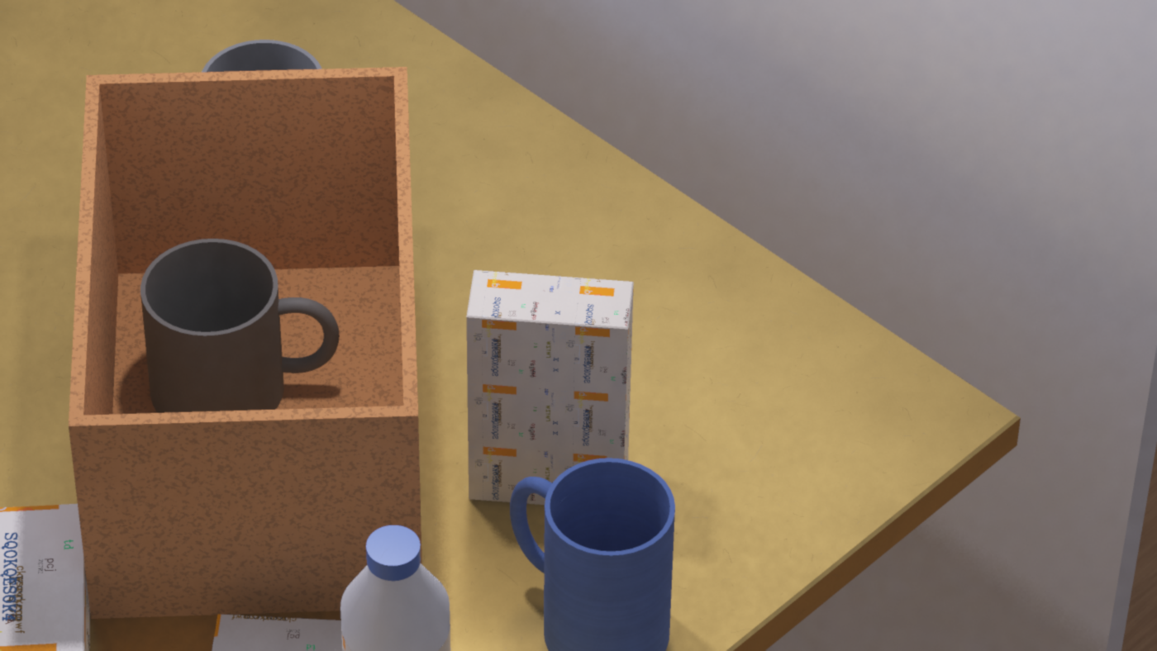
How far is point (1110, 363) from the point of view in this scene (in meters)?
2.649

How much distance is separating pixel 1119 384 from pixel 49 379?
2.319 feet

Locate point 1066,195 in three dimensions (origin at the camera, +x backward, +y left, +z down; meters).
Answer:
(-2.590, -0.317, -0.085)

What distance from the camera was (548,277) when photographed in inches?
93.61

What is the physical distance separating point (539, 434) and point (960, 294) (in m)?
0.429

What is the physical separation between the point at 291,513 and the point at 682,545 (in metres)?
0.256

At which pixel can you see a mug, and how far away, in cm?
(602,555), 228.9 cm

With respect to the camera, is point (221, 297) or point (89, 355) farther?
point (221, 297)

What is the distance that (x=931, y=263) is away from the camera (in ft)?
8.971

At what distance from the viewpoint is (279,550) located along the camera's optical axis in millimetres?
2364

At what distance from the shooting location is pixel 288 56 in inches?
102.76

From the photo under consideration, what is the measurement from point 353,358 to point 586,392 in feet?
0.718

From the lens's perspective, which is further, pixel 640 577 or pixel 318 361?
pixel 318 361

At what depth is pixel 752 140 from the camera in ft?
9.221

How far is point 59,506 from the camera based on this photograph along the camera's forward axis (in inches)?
94.83

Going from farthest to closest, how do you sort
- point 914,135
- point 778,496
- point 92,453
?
point 914,135 → point 778,496 → point 92,453

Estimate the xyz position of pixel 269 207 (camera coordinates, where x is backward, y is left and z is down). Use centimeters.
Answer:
(-256.6, 19.9, -7.6)

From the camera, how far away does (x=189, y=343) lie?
2.442m
